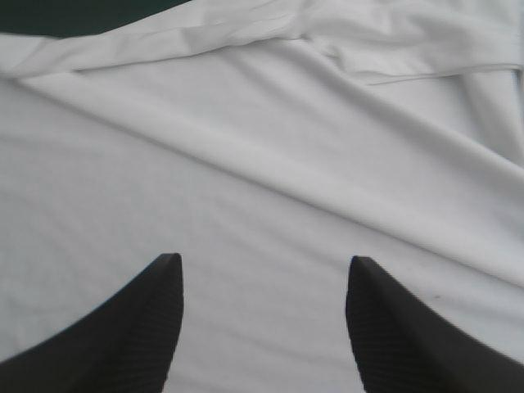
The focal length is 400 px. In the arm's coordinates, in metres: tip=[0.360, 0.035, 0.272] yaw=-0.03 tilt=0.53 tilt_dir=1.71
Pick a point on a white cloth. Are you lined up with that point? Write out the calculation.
White cloth: at (263, 155)
Spot straight below the gripper: (285, 258)
Error right in the image: about -0.018 m
Error up in the image: about 0.079 m
Image right, in the arm's axes = (cos(yaw), sin(yaw)) = (cos(-0.03), sin(-0.03)) = (1.000, -0.030)
Image up, in the arm's axes = (-sin(yaw), cos(yaw)) = (0.030, 1.000)
Move = error right * image right + error up * image up = -0.018 * (1.000, -0.030) + 0.079 * (0.030, 1.000) = (-0.016, 0.080) m
New position = tip + move = (0.360, 0.035) + (-0.016, 0.080) = (0.344, 0.115) m
Distance to move = sqrt((-0.016)^2 + 0.080^2) = 0.082 m
Lined up (within 0.02 m)? 0.082 >= 0.02, so no
